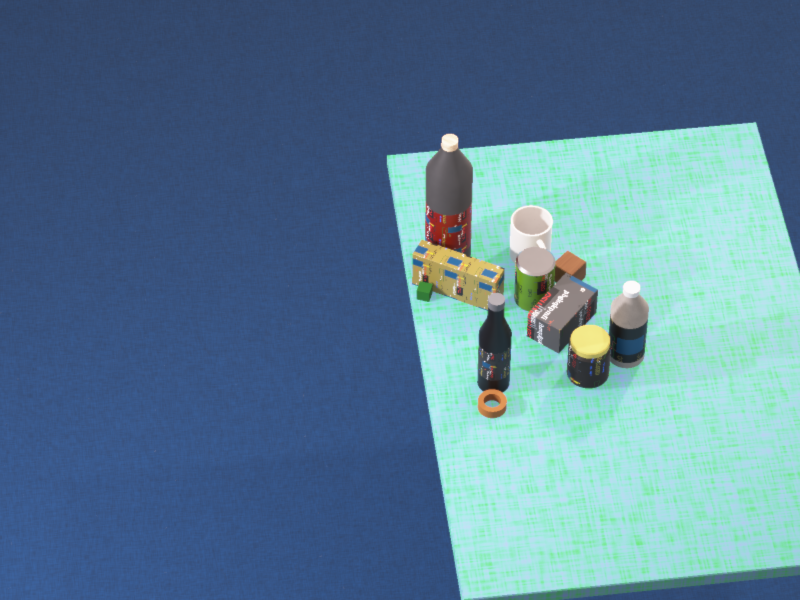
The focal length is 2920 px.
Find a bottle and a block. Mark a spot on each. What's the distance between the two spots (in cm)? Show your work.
Bottle: pixel (628, 327), depth ≈ 532.4 cm
Block: pixel (570, 266), depth ≈ 551.5 cm
Difference in the image plane ≈ 14.7 cm
Depth difference = 551.5 − 532.4 = 19.1 cm
Straight-line distance = √(difference in the image plane² + depth difference²) = √(14.7² + 19.1²) = 24.1 cm
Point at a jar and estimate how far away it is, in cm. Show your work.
Pixel: (589, 356)
Opposite edges: (587, 387), (591, 325)
Apparent size = √((591 − 587)² + (387 − 325)²) = 62 px
Real size ≈ 11.5 cm
Distance = focal length × real size / apparent size = 2920 × 11.5 / 62 = 541.6 cm
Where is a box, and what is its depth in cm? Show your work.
Pixel: (456, 274)
Opposite edges: (412, 260), (503, 291)
Apparent size = √((503 − 412)² + (291 − 260)²) = 96 px
Real size ≈ 18.1 cm
Distance = focal length × real size / apparent size = 2920 × 18.1 / 96 = 550.5 cm
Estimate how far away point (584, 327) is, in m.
5.343
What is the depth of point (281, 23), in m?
7.158
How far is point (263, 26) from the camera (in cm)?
715.1
